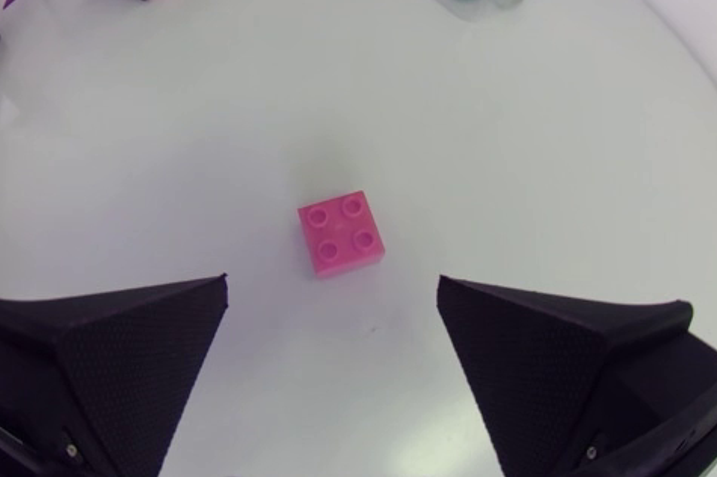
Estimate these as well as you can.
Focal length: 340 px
Tell me the width of the pink four-stud plastic duplo brick at (344, 245) in the real world. Give it in cm.
3.1cm.
